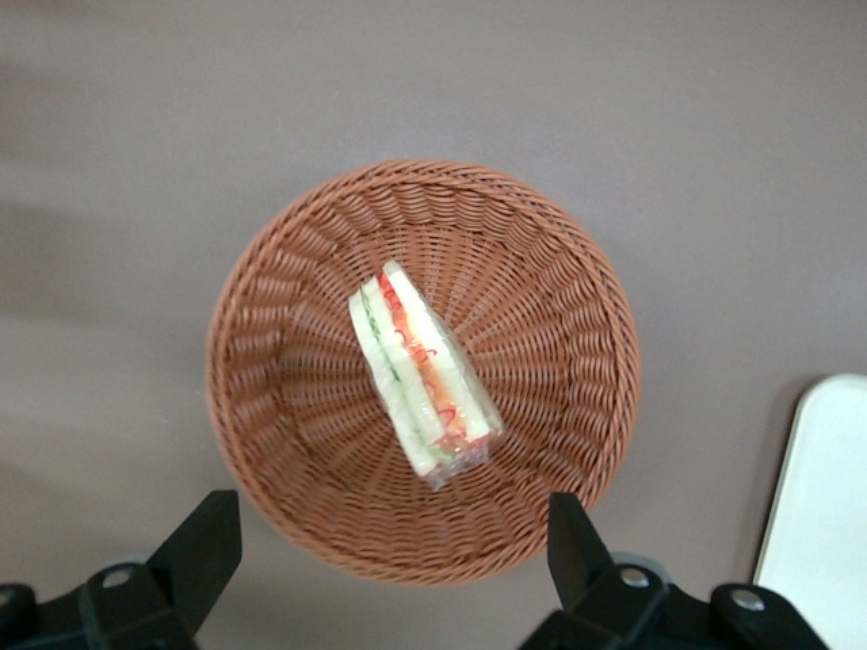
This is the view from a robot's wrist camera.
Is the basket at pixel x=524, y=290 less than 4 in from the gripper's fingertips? nope
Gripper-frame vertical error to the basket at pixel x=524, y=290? 1.8 in up
